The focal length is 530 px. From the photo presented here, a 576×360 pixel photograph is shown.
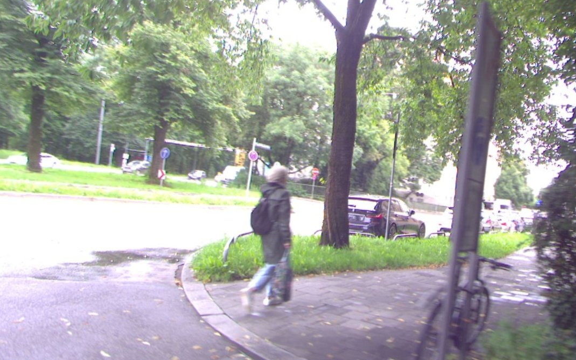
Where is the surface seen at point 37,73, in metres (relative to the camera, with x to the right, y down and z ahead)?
(-12.90, -5.31, 30.70)

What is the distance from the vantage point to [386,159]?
179 feet

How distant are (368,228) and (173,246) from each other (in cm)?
610

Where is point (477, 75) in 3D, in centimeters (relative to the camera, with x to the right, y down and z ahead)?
(144, -77, 393)

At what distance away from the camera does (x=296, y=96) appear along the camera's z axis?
47539 mm

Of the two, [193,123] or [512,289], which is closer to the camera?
[512,289]

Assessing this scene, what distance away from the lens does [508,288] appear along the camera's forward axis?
924 centimetres

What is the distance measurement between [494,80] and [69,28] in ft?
15.6

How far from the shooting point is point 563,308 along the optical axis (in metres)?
5.08

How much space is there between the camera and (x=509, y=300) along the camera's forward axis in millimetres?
8059

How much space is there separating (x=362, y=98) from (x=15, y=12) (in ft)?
77.0

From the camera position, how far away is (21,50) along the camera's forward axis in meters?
32.7

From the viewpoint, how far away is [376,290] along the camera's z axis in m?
7.88

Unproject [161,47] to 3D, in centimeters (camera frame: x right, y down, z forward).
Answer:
(-819, -840, 3744)

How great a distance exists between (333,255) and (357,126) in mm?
2648

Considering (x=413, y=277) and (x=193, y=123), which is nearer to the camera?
(x=413, y=277)

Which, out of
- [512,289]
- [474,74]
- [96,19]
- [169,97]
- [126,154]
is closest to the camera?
[474,74]

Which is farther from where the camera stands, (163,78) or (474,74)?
(163,78)

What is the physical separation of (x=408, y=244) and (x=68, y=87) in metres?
24.8

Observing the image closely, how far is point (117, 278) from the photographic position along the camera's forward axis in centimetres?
3618

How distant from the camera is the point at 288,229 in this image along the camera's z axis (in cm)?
608

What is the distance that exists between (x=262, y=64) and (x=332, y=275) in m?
7.15

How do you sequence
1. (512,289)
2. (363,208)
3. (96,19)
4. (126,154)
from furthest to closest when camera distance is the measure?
(126,154) > (363,208) > (512,289) > (96,19)
